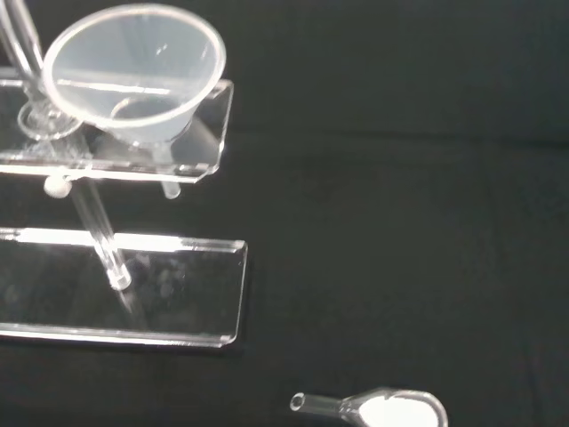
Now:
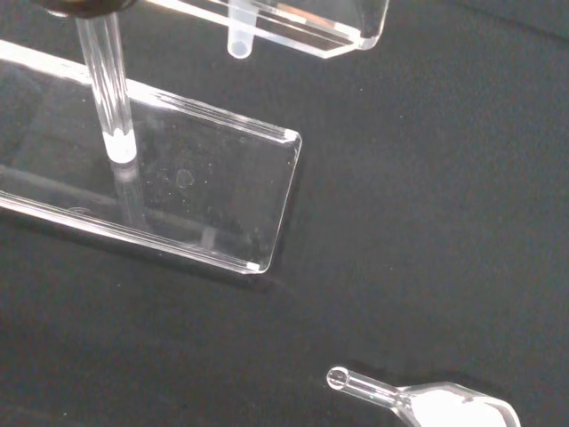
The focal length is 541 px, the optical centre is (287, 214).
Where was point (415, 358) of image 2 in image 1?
[356, 380]
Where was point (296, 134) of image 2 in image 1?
[243, 242]
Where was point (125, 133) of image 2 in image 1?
[120, 269]
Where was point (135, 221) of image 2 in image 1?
[136, 327]
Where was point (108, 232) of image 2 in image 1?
[118, 338]
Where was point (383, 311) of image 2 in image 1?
[326, 351]
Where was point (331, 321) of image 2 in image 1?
[288, 366]
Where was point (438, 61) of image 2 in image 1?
[338, 171]
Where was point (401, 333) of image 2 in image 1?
[342, 364]
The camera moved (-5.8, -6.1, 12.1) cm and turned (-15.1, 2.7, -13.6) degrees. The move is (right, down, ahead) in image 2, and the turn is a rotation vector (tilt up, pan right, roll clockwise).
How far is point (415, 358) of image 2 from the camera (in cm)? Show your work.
Same point in image 1: (356, 380)
Lens distortion: small
Corrected for the turn = (356, 380) rotated by (15.1, -2.7, 13.6) degrees = (305, 241)
Disparity in y = 241 - 358 = -117 px
Pixels from centre = 241 - 214 = 27 px
Depth = (focal length × move down - pixels from centre × move ahead) / disparity = (541 × (-6.1) - 27 × 12.1) / (-117) = (-3300.1 - 326.7) / (-117) = -3626.8 / (-117) = 31.0 cm
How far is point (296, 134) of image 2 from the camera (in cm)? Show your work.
Same point in image 1: (243, 242)
Lens distortion: small
Corrected for the turn = (243, 242) rotated by (15.1, -2.7, 13.6) degrees = (228, 84)
Disparity in x = 228 - 296 = -68 px
Pixels from centre = 228 - 287 = -59 px
Depth = (focal length × move right - pixels from centre × move ahead) / disparity = (541 × (-5.8) - (-59) × 12.1) / (-68) = (-3137.8 - (-713.9)) / (-68) = -2423.9 / (-68) = 35.6 cm
